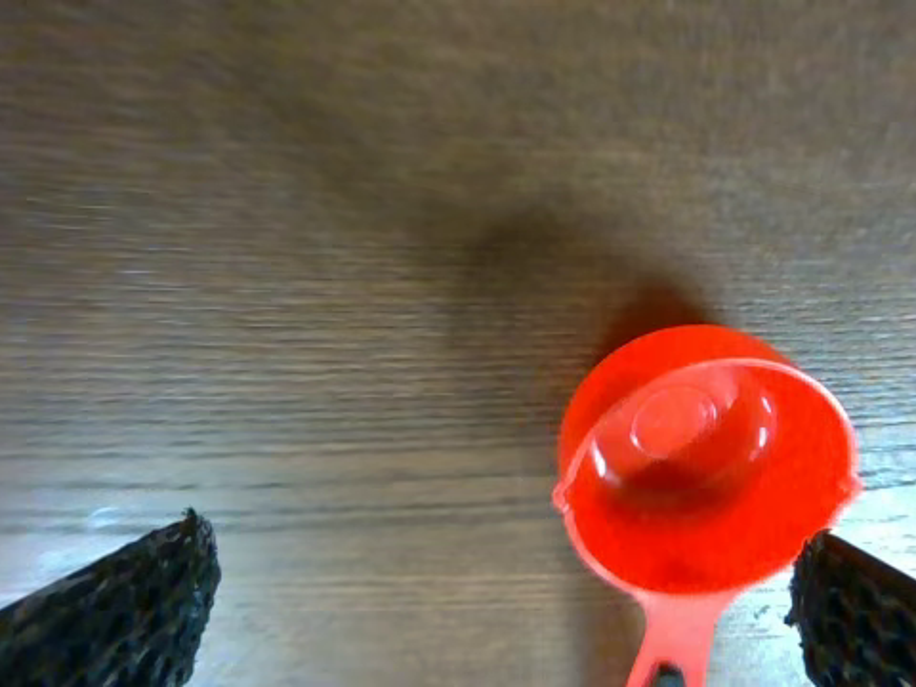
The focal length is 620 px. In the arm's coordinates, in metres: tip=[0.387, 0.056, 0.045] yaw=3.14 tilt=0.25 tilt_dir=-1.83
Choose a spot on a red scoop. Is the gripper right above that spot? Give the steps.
Red scoop: at (708, 437)
Going straight down, the gripper lands at: (497, 436)
Error right in the picture ≈ 0.050 m
Error up in the picture ≈ 0.001 m
Picture right, in the arm's axes = (cos(yaw), sin(yaw)) = (cos(3.14), sin(3.14)) = (-1.000, 0.002)
Picture up, in the arm's axes = (-sin(yaw), cos(yaw)) = (-0.002, -1.000)
Move = error right × picture right + error up × picture up = 0.050 × (-1.000, 0.002) + 0.001 × (-0.002, -1.000) = (-0.050, -0.001) m
New position = tip + move = (0.387, 0.056) + (-0.050, -0.001) = (0.337, 0.055) m
Length of the move = √((-0.050)² + (-0.001)²) = 0.050 m
Lined up (within 0.02 m)? 0.050 ≥ 0.02, so no
